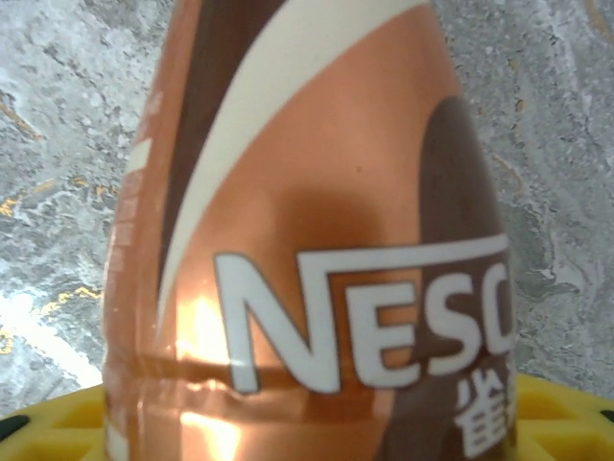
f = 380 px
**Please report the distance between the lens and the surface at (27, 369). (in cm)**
roughly 9.2 cm

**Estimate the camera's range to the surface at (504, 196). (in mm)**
roughly 90 mm

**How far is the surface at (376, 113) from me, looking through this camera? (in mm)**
roughly 54 mm

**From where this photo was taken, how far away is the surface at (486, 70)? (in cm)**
roughly 8.5 cm

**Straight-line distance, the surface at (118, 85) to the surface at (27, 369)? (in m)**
roughly 0.073 m

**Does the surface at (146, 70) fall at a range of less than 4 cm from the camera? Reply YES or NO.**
NO

